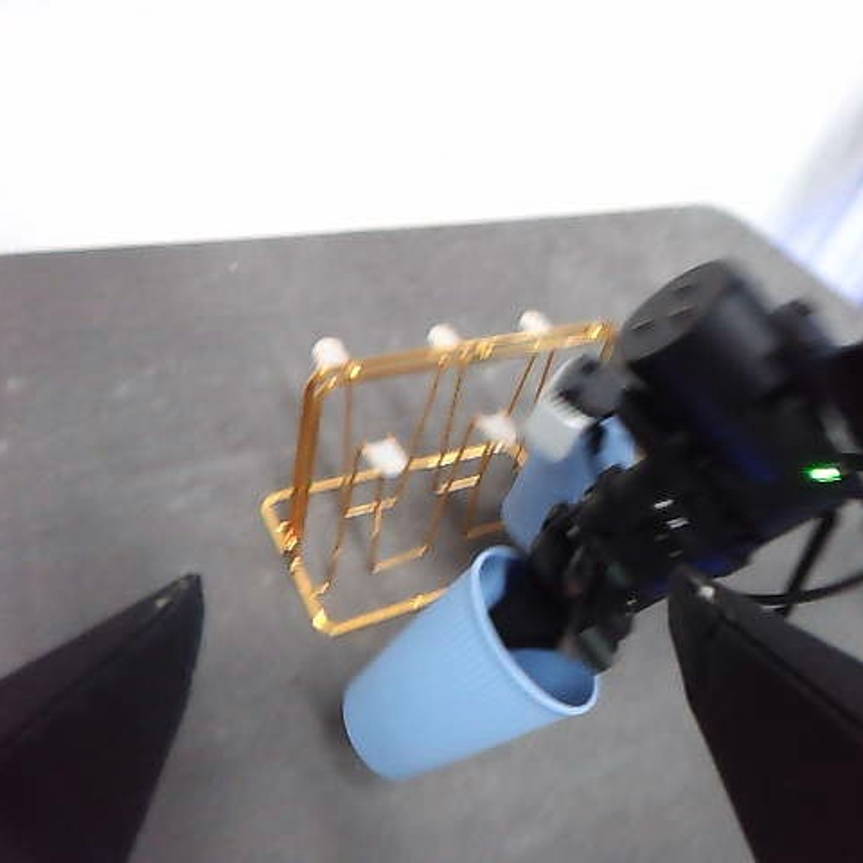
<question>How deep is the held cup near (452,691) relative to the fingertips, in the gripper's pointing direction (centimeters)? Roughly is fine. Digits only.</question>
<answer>19</answer>
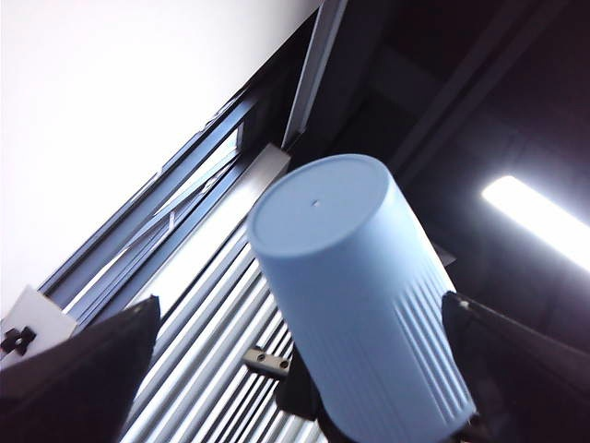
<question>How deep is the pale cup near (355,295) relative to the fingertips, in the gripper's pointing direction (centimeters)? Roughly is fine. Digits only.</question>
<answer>3</answer>
